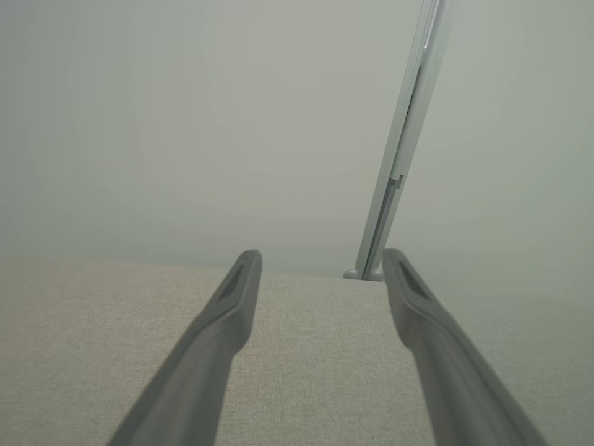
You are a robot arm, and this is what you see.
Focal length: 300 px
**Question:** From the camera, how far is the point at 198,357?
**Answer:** 65 mm.

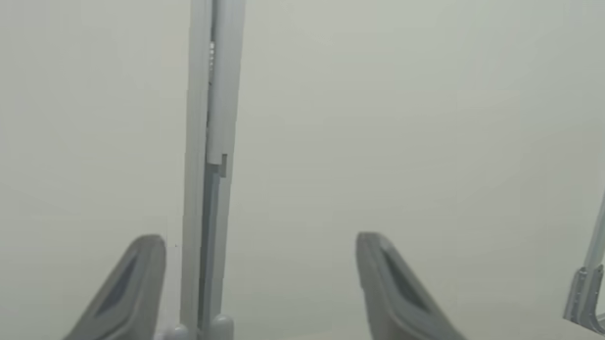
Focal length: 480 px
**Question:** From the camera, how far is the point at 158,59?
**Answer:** 622 mm.

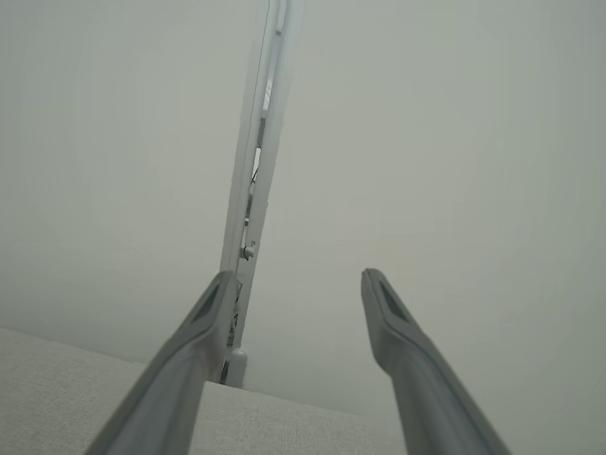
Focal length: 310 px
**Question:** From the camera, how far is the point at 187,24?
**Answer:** 599 mm.

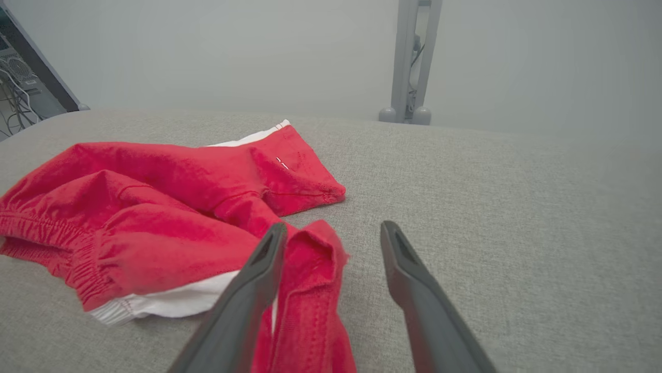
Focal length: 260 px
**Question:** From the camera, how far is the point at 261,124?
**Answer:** 337 mm.

